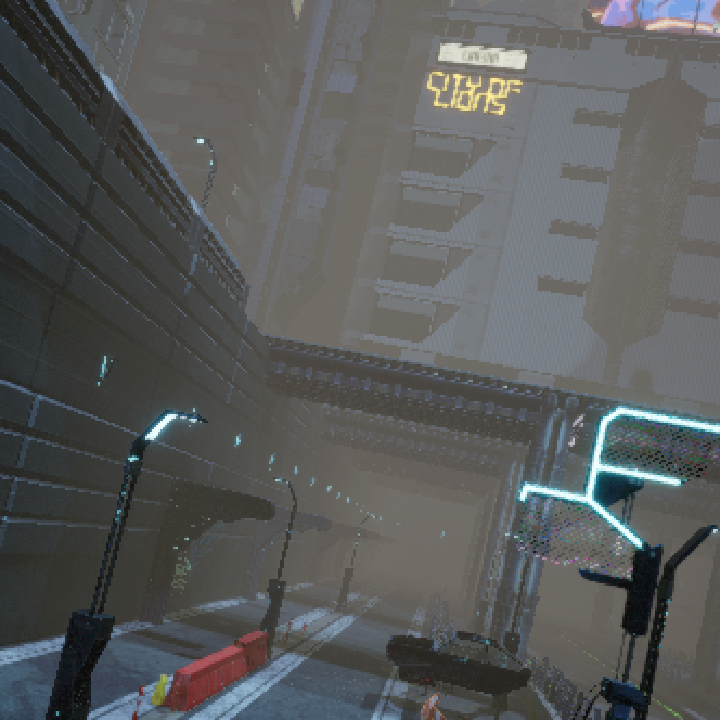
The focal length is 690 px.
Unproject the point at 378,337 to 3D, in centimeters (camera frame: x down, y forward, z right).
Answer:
(-176, 7339, 173)

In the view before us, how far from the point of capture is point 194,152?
6209 centimetres

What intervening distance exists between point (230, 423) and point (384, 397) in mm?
6821

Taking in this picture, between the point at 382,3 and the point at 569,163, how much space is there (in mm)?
26461

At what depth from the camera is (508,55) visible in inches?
3133

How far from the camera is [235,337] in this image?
26.9 metres

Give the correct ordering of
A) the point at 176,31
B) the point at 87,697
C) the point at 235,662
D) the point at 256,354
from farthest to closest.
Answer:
the point at 176,31 > the point at 256,354 > the point at 235,662 > the point at 87,697

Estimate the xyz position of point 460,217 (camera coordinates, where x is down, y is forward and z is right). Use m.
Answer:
(-14.01, 76.46, 10.29)

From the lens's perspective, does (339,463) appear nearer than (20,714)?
No

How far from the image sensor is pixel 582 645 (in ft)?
186

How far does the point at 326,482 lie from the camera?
52.1m

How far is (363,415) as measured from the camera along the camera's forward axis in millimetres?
44951

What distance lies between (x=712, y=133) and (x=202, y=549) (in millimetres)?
70015

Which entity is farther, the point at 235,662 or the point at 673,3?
the point at 673,3

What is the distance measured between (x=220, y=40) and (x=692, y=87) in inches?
1850

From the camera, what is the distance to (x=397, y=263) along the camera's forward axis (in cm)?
7602

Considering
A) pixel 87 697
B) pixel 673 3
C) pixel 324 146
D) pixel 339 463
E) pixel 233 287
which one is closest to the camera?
pixel 87 697

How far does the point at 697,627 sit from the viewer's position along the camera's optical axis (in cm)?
7395

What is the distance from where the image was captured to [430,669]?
1772cm

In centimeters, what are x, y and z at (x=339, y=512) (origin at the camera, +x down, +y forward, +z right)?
(1380, 5990, -192)

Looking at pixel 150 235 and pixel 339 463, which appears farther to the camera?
pixel 339 463

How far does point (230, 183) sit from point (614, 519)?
61.8 m

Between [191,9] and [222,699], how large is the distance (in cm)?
6398
